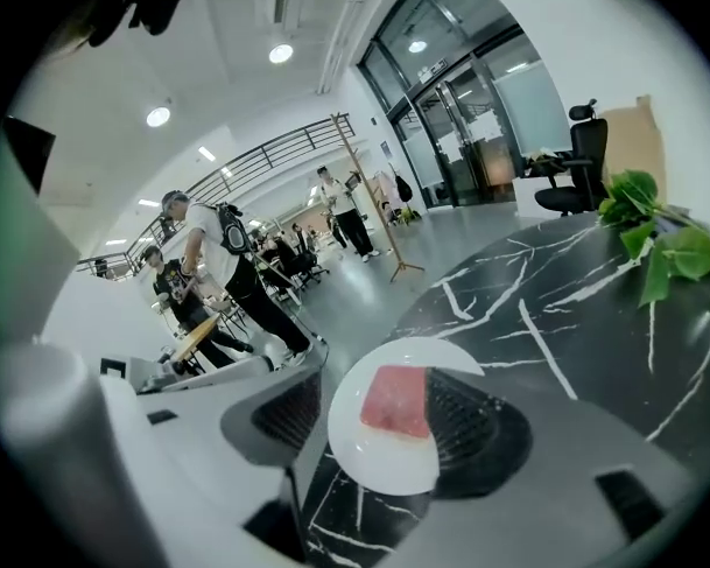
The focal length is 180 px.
the surface at <480, 233> camera depth ... 1.9 m
farther one between the surface at <364, 348> and the meat located at <396, 401> ... the surface at <364, 348>
the surface at <223, 173> depth ... 3.5 m
the surface at <371, 377> depth (from camera) ... 0.2 m
